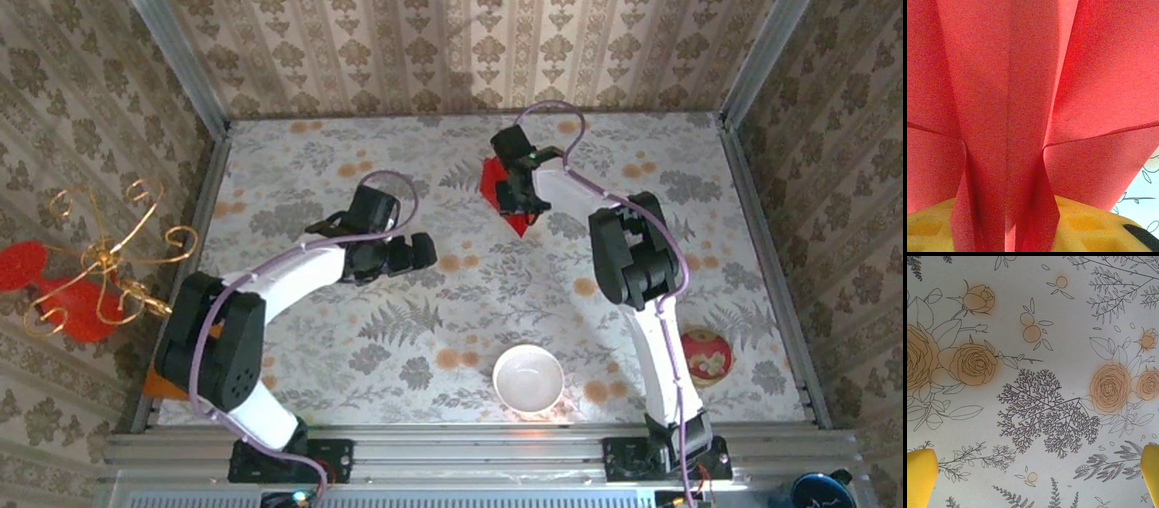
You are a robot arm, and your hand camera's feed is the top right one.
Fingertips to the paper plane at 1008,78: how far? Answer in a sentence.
The fingertips are 2.3 inches from the paper plane at 1008,78.

